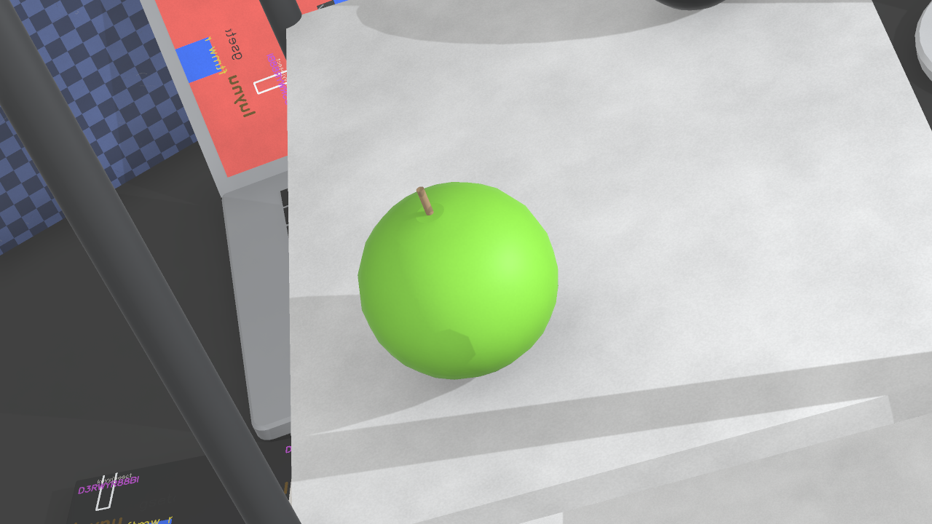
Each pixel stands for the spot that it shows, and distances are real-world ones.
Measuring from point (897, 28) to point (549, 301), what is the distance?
620 mm

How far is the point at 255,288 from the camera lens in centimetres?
113.6

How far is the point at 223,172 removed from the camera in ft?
3.982

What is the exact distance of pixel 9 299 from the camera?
4.017 feet

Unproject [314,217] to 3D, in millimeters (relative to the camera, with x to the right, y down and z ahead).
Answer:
(-58, -17, 714)

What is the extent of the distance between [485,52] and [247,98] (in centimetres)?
46.5

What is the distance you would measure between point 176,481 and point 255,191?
0.243 meters

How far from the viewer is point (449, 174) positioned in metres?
0.708

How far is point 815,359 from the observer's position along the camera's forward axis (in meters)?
0.583

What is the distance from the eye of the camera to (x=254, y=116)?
1205mm

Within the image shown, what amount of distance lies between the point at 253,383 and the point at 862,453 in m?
0.357

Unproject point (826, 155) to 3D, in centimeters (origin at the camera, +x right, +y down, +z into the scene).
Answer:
(12.5, -3.7, 65.1)

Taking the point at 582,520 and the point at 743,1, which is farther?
the point at 582,520

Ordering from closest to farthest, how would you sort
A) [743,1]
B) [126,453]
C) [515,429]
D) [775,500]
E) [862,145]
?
[515,429], [862,145], [743,1], [775,500], [126,453]

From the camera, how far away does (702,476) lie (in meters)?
0.920

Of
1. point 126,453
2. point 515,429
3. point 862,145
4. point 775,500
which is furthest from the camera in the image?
point 126,453

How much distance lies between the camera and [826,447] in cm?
91.0

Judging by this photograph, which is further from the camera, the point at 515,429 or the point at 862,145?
the point at 862,145

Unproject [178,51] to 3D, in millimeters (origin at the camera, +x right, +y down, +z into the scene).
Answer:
(-183, -134, 1192)

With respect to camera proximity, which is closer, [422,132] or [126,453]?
[422,132]

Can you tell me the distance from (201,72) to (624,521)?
0.449 m

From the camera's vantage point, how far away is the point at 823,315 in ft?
1.954

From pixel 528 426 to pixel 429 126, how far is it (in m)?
0.175
